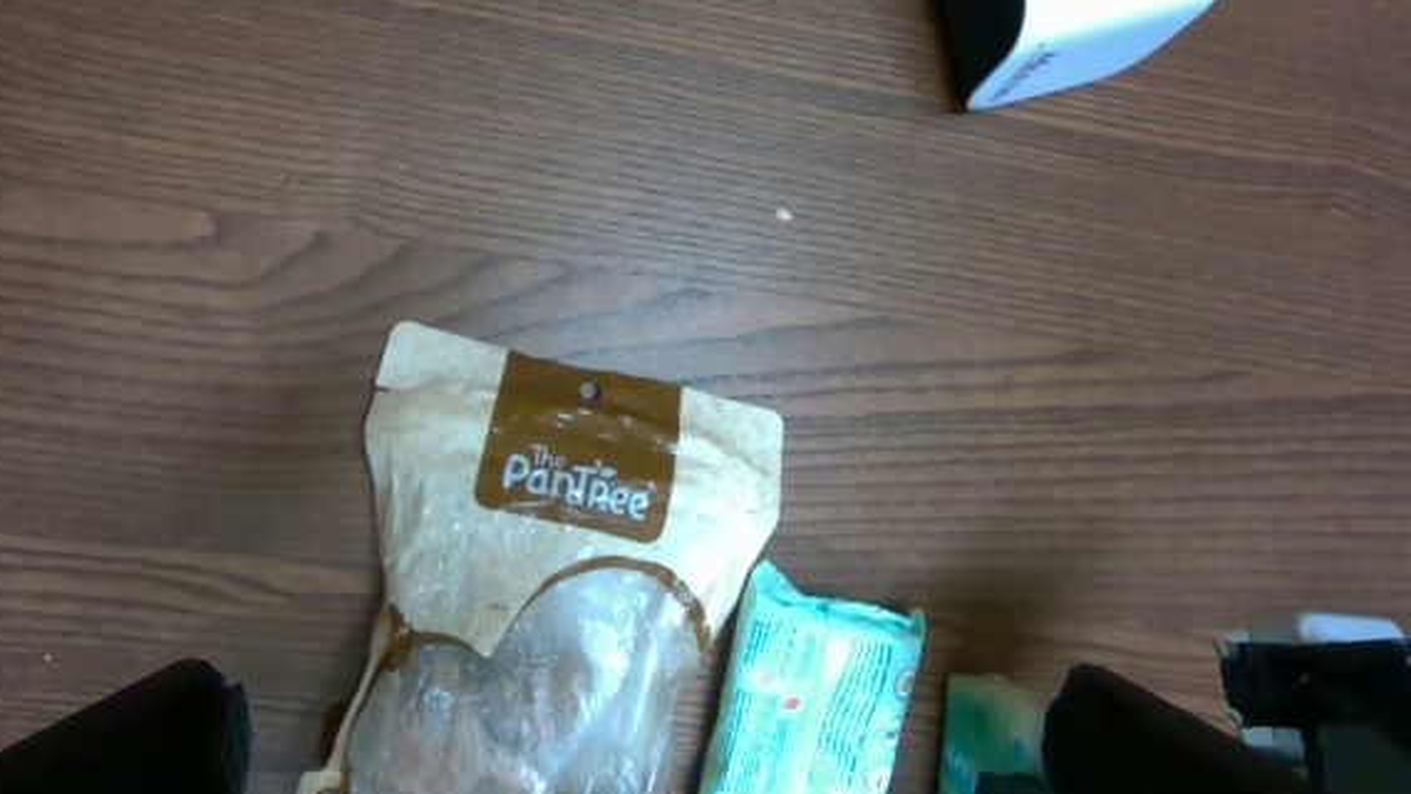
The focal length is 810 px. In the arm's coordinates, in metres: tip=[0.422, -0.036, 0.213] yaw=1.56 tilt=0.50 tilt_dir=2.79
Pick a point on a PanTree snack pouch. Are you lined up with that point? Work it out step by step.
PanTree snack pouch: pixel (581, 485)
Going straight down, the gripper lands at: (517, 528)
Offset right in the image: about 0.023 m
Offset up in the image: about 0.015 m
Image right, in the arm's axes = (cos(yaw), sin(yaw)) = (cos(1.56), sin(1.56)) = (0.011, 1.000)
Image up, in the arm's axes = (-sin(yaw), cos(yaw)) = (-1.000, 0.011)
Move = offset right * image right + offset up * image up = 0.023 * (0.011, 1.000) + 0.015 * (-1.000, 0.011) = (-0.015, 0.023) m
Goal = tip + move = (0.422, -0.036) + (-0.015, 0.023) = (0.407, -0.013) m
Distance to move = sqrt((-0.015)^2 + 0.023^2) = 0.027 m
Lined up (within 0.02 m)? 0.027 >= 0.02, so no
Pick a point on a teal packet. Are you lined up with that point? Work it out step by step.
Teal packet: pixel (802, 750)
Going straight down, the gripper lands at: (517, 528)
Offset right in the image: about 0.110 m
Offset up in the image: about -0.087 m
Image right, in the arm's axes = (cos(yaw), sin(yaw)) = (cos(1.56), sin(1.56)) = (0.011, 1.000)
Image up, in the arm's axes = (-sin(yaw), cos(yaw)) = (-1.000, 0.011)
Move = offset right * image right + offset up * image up = 0.110 * (0.011, 1.000) + (-0.087) * (-1.000, 0.011) = (0.088, 0.109) m
Goal = tip + move = (0.422, -0.036) + (0.088, 0.109) = (0.510, 0.073) m
Distance to move = sqrt(0.088^2 + 0.109^2) = 0.140 m
Lined up (within 0.02 m)? 0.140 >= 0.02, so no
